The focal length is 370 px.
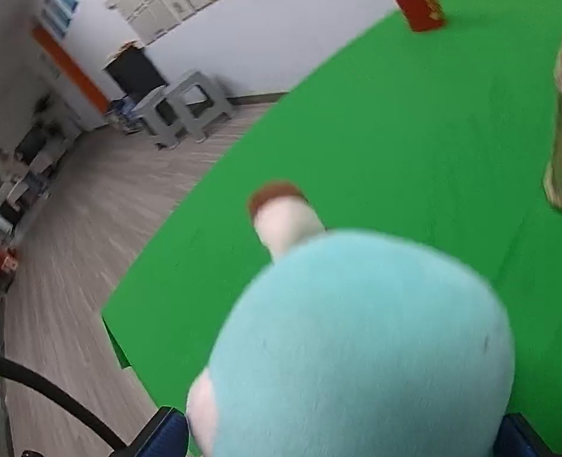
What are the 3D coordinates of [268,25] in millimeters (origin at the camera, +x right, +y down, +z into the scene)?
(-100, -1031, 1644)

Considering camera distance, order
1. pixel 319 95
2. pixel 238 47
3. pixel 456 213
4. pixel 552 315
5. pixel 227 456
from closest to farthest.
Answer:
pixel 227 456, pixel 552 315, pixel 456 213, pixel 319 95, pixel 238 47

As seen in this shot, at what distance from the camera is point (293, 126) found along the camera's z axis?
0.40m

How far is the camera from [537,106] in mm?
237

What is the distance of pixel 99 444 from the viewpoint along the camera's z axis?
118.4 cm

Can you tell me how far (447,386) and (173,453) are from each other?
0.08 metres

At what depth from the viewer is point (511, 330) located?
150mm

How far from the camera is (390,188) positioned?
0.26 m

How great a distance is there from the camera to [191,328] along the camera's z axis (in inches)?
10.79

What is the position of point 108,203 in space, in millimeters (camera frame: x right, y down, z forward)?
(-1354, -245, 2651)

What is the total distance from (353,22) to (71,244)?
2550mm

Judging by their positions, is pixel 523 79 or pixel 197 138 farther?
pixel 197 138

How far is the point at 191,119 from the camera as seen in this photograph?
233.0 centimetres

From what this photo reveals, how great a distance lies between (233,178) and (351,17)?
4.235 ft

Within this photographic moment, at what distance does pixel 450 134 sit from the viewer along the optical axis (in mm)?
264

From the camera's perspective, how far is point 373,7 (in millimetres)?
1221

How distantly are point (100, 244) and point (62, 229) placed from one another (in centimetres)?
127.1

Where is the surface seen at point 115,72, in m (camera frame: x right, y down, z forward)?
(-1.352, -1.304, 2.553)

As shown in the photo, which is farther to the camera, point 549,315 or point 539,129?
point 539,129

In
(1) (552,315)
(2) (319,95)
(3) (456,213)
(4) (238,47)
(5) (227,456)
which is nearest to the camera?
(5) (227,456)

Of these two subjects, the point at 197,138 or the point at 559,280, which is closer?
the point at 559,280

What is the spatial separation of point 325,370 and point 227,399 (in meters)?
0.03

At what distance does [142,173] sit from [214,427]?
2750 millimetres
